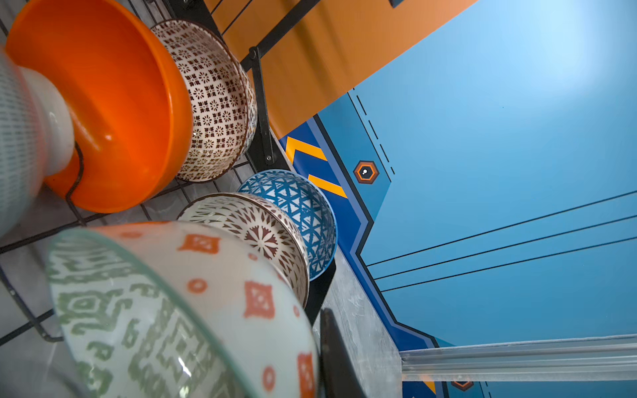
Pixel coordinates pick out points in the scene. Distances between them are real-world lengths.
the spot at pixel (340,132) to the spot at pixel (303,126) straight line: 7.4 centimeters
est. distance the spot at pixel (247,215) to the spot at pixel (79,278): 11.7 centimeters
farther-by the spot at pixel (247,215) vs the spot at pixel (79,278): 11.1 centimeters
